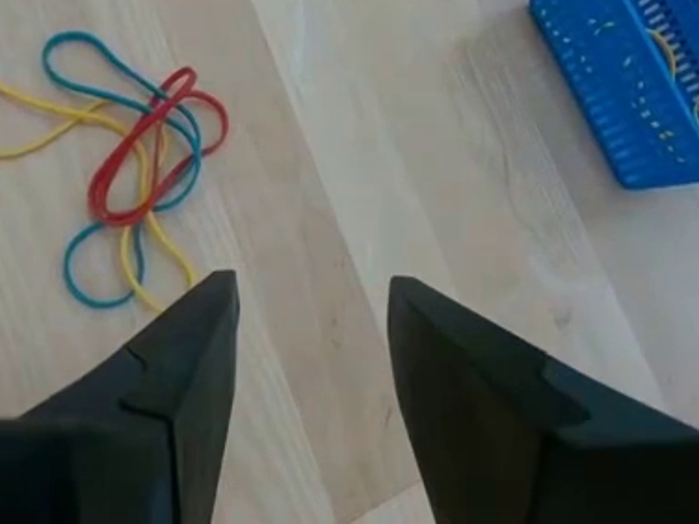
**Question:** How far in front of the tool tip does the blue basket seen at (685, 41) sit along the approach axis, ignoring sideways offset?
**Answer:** 0.283 m

